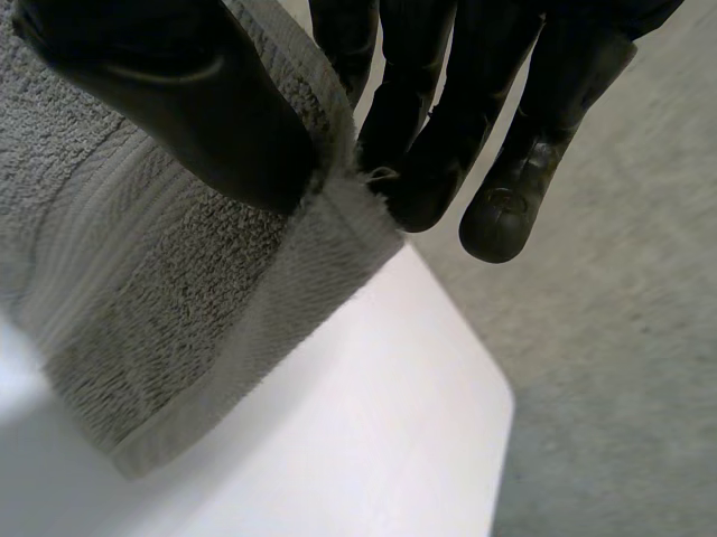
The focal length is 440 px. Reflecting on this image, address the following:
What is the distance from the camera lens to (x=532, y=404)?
2.295 ft

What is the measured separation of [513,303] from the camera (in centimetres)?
67.3

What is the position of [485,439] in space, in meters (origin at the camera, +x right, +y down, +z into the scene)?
(0.164, 0.219, 0.551)

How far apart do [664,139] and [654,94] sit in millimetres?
56

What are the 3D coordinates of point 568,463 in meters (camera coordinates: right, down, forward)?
(0.342, 0.319, 0.699)

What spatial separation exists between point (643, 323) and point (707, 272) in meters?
0.10

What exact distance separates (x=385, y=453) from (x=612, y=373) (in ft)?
1.36

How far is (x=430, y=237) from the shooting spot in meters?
0.70

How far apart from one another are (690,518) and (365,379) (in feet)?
1.90

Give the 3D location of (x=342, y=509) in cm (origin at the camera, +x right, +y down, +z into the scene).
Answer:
(-1.0, 19.1, 34.2)

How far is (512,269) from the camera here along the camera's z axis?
0.66 meters

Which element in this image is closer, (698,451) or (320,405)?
(320,405)

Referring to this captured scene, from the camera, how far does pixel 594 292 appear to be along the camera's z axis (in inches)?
24.42

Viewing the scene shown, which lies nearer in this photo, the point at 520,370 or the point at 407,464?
the point at 407,464

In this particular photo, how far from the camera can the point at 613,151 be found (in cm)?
56.7

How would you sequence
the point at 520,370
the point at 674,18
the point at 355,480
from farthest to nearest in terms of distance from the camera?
1. the point at 520,370
2. the point at 674,18
3. the point at 355,480

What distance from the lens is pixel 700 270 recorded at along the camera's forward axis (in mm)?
560

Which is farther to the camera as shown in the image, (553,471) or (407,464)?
(553,471)

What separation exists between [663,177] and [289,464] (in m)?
0.56

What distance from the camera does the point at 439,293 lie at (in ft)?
2.27

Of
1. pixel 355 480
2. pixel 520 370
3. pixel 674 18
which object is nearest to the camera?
pixel 355 480

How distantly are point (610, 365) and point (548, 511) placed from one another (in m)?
0.29

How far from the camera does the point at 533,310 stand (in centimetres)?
66.2
